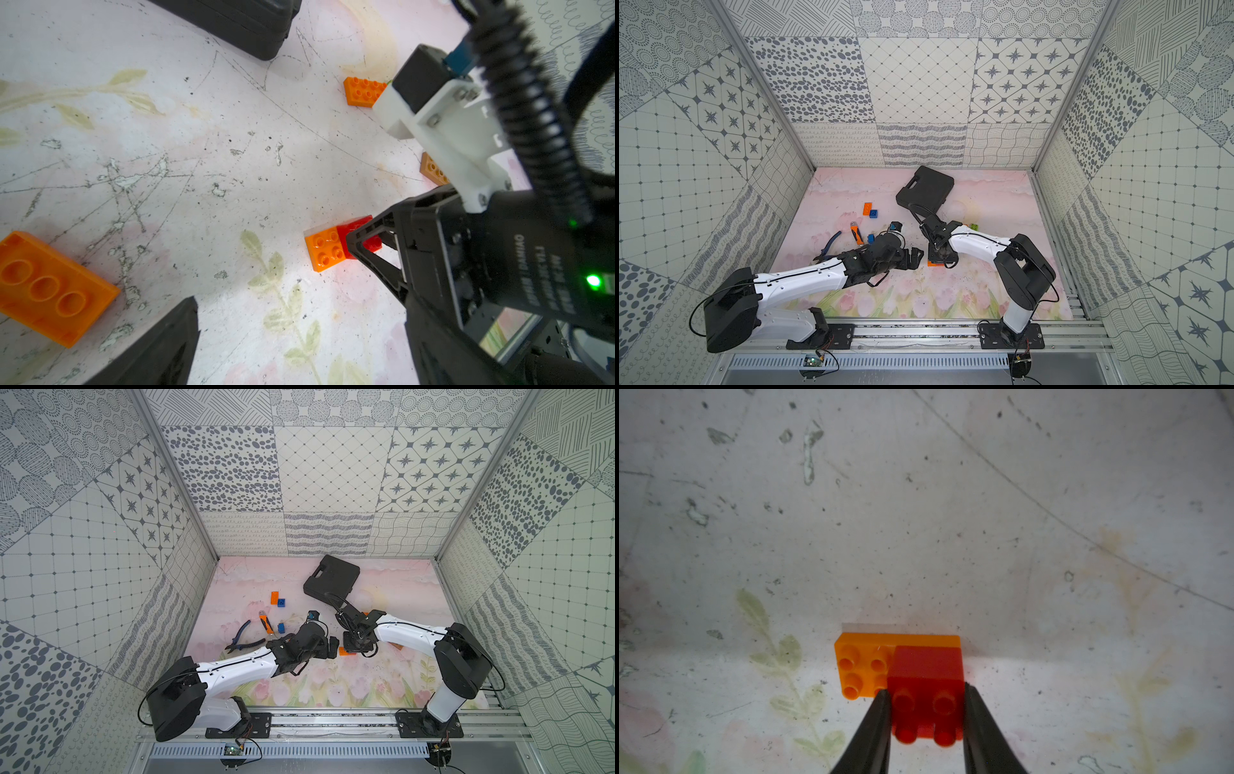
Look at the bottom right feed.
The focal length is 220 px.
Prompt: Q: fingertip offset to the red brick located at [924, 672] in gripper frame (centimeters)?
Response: 0.0 cm left; 1.5 cm up; 0.1 cm forward

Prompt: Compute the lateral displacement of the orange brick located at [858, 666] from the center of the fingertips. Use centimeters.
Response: 3.4 cm left

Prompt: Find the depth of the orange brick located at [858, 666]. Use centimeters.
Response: 10.9 cm

